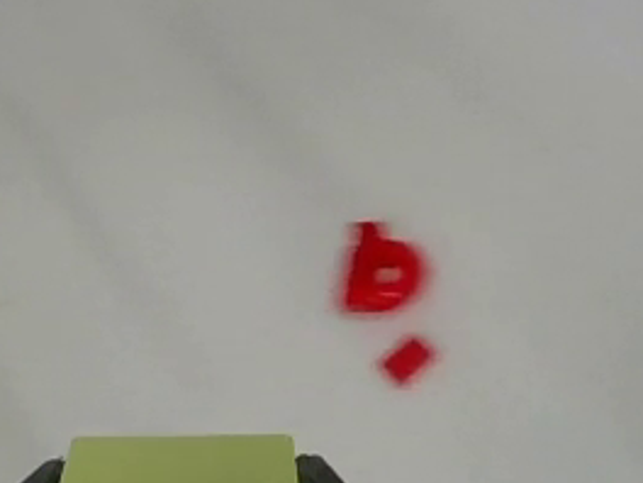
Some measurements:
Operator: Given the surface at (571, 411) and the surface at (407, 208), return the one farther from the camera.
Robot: The surface at (407, 208) is farther.
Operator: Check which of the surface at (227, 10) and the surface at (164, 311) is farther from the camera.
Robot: The farther one is the surface at (227, 10).
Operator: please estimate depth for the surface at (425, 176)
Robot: Around 535 millimeters.
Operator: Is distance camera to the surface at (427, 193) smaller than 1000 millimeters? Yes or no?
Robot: Yes.
